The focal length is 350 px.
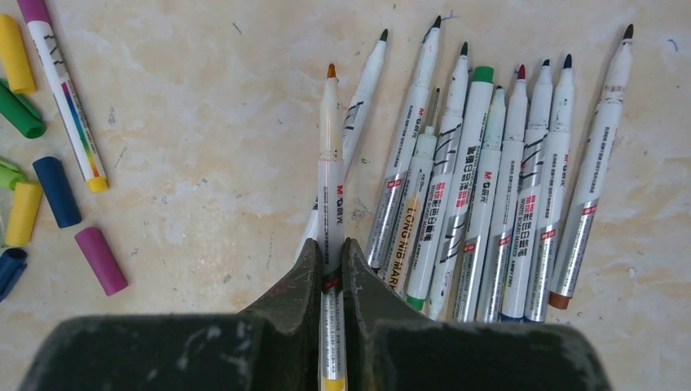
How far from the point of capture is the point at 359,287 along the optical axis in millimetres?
93

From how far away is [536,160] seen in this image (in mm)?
165

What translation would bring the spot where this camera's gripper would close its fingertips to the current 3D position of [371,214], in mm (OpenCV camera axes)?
(18, -11, 40)

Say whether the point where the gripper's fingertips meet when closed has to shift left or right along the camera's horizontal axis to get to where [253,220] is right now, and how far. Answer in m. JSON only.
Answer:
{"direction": "left", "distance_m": 0.048}

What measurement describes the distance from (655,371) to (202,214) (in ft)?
0.83

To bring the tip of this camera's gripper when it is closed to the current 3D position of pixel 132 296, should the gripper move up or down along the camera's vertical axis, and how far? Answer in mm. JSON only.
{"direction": "down", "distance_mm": 41}

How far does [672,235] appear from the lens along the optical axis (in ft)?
0.55

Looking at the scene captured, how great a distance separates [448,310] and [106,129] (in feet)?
0.73

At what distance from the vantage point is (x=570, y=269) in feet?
0.55

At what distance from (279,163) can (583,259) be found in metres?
0.17

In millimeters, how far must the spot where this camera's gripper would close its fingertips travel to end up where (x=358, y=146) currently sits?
61

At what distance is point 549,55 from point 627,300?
12.7 cm

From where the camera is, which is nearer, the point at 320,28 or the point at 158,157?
the point at 320,28

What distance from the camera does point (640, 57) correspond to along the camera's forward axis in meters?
0.16

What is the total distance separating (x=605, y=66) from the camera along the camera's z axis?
16.4cm

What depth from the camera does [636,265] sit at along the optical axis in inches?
6.79

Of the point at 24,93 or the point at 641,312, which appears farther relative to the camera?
the point at 24,93

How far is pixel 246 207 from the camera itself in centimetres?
19.8

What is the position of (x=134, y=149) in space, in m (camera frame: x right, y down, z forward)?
(-0.123, -0.028, 0.204)

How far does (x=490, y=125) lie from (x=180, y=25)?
0.17 m

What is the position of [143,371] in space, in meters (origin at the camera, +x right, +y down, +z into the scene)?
(-0.018, 0.015, 0.031)

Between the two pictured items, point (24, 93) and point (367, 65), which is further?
point (24, 93)

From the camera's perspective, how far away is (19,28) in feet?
0.68

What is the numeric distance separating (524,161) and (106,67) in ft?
0.77

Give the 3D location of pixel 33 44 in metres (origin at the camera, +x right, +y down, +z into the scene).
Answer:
(-0.185, -0.091, 0.207)
